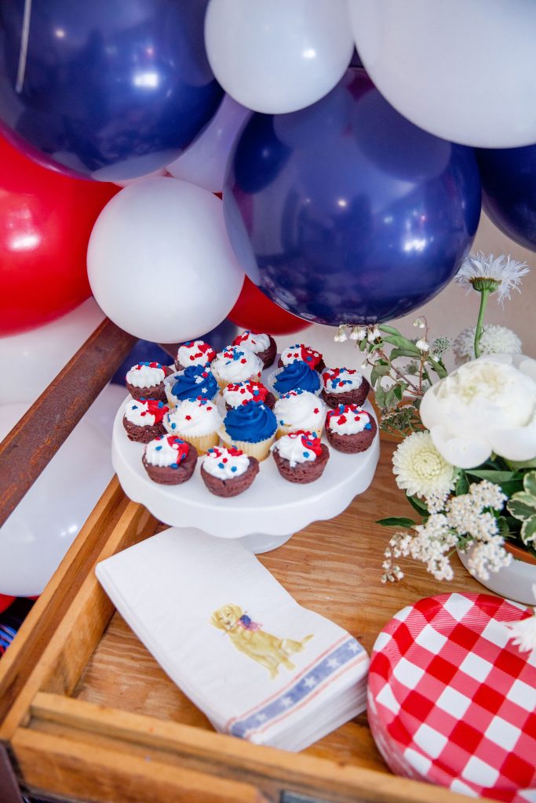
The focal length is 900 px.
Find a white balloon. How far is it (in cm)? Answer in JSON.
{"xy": [163, 261], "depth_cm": 84.4}
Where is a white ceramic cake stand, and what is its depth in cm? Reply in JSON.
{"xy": [257, 503], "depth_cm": 77.3}
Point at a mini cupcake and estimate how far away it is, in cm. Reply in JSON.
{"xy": [249, 430], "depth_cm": 81.7}
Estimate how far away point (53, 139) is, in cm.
71.5
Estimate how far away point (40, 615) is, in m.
0.767
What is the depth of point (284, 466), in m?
0.793
